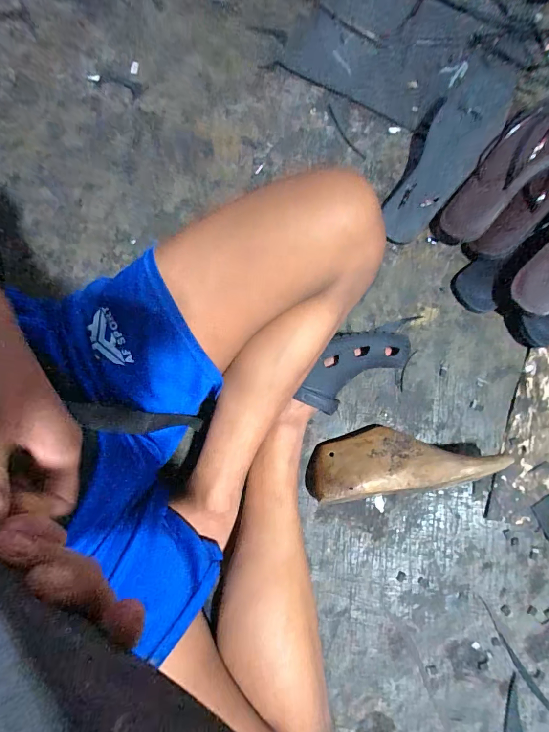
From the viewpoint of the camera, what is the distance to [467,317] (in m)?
0.517

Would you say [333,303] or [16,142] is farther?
[16,142]

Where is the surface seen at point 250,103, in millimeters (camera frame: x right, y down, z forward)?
(-39, -449, 650)

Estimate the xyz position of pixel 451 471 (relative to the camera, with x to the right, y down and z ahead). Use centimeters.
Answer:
(21.0, 12.6, 40.0)

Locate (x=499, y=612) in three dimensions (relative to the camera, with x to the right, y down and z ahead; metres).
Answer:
(0.297, 0.326, 0.431)

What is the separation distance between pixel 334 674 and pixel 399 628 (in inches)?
3.98

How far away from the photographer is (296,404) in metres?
0.439

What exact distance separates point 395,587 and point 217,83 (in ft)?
2.786

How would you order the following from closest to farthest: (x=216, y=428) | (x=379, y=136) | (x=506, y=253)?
(x=216, y=428), (x=506, y=253), (x=379, y=136)

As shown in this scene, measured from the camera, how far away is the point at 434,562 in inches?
17.74

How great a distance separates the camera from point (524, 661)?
0.418m

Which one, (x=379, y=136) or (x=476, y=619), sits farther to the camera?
(x=379, y=136)

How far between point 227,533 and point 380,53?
0.835 meters

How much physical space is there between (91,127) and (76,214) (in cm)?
15.8

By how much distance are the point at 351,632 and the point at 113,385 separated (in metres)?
0.425

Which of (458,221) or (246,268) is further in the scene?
(458,221)

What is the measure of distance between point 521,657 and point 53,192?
0.961 meters

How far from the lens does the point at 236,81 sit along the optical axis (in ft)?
2.122

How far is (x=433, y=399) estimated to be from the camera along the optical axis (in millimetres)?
495

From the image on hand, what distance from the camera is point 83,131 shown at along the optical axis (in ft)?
2.086

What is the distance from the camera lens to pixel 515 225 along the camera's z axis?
1.658 feet

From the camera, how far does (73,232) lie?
0.600 metres

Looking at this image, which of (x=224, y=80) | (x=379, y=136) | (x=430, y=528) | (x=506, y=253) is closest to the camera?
(x=430, y=528)
